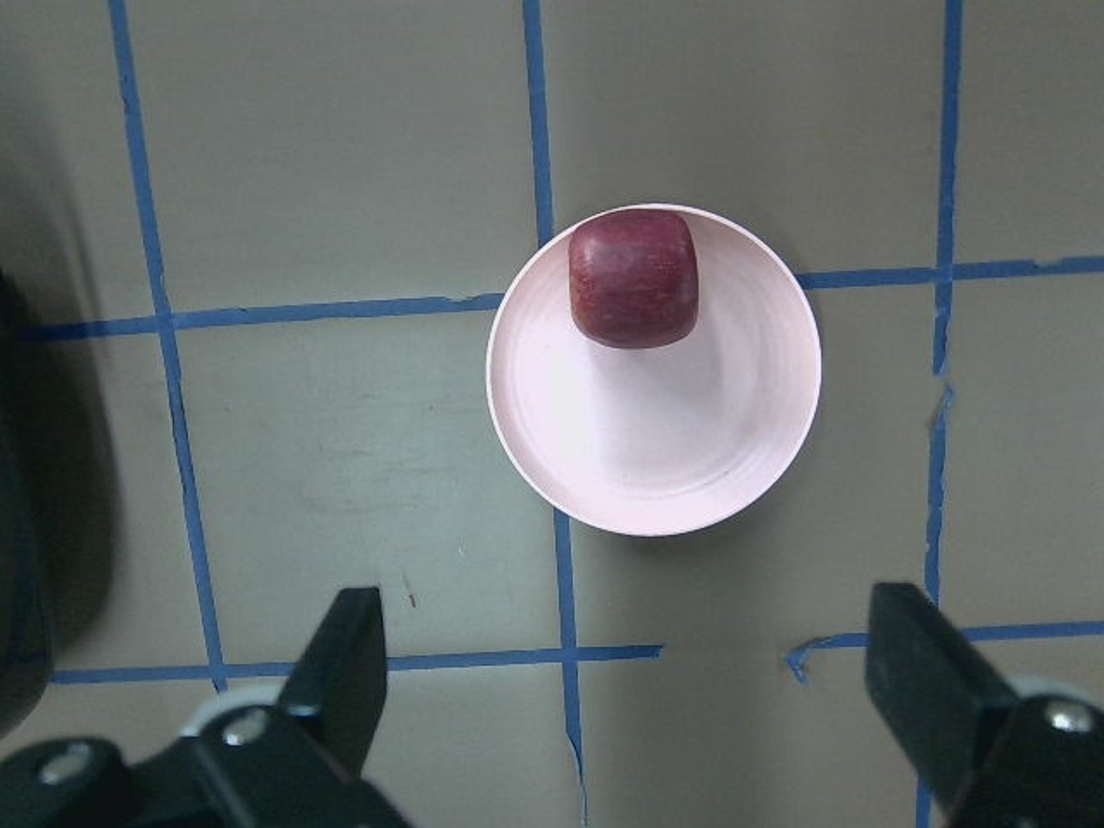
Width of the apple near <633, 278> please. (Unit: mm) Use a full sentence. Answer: Edge to edge, the apple near <633, 278> spans 67 mm.
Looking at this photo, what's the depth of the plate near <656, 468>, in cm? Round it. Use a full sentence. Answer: From the lens, the plate near <656, 468> is about 51 cm away.
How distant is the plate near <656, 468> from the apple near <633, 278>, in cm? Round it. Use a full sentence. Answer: The actual distance between the apple near <633, 278> and the plate near <656, 468> is close to 14 cm.
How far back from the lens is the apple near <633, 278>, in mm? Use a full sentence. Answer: In camera coordinates, the apple near <633, 278> has a depth of 408 mm.
